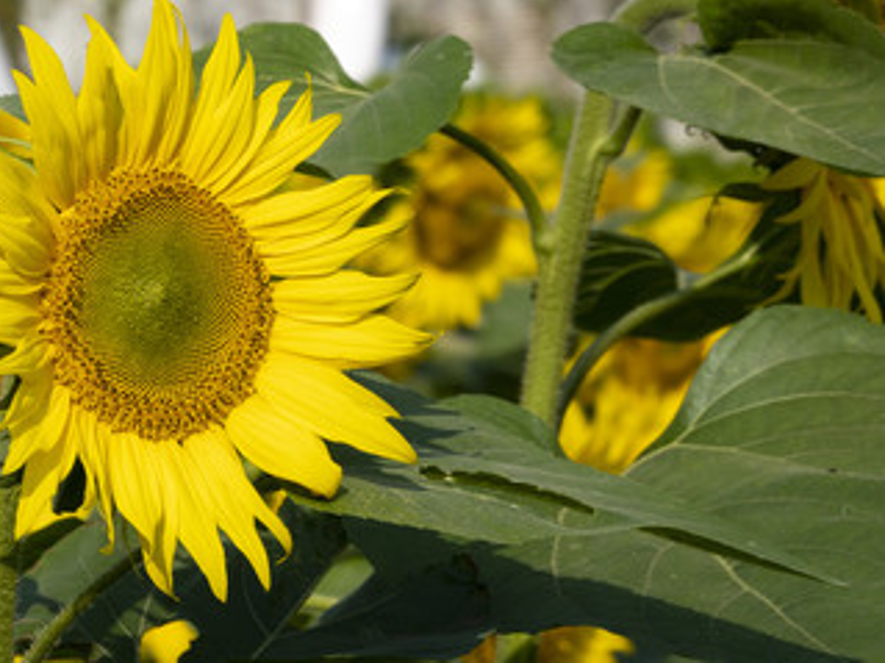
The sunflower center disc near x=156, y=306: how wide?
Edge to edge, the sunflower center disc near x=156, y=306 spans 3.3 in.
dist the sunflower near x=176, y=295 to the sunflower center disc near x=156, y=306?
The distance from the sunflower near x=176, y=295 to the sunflower center disc near x=156, y=306 is 0.3 in.
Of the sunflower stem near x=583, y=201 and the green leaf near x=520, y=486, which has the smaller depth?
Weighing the sunflower stem near x=583, y=201 against the green leaf near x=520, y=486 for camera distance, the nearer is the green leaf.
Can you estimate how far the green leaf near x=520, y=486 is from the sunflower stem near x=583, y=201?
The straight-line distance between the sunflower stem near x=583, y=201 and the green leaf near x=520, y=486 is 9.6 in.
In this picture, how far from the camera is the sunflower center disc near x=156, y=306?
The sunflower center disc near x=156, y=306 sits 35.5 in from the camera.
